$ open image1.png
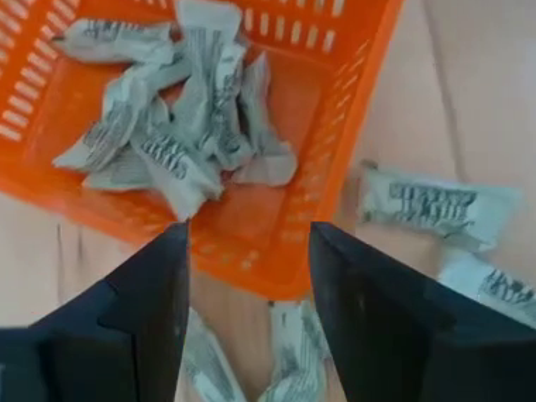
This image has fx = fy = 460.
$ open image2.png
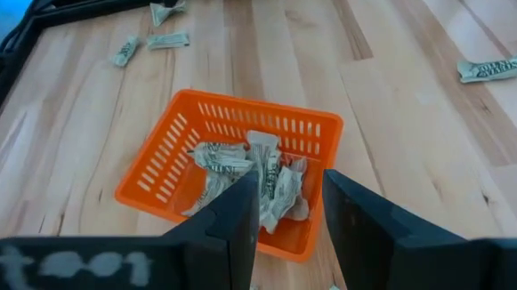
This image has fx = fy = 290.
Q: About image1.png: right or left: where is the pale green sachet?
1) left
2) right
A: 2
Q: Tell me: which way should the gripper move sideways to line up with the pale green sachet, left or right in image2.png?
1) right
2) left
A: 1
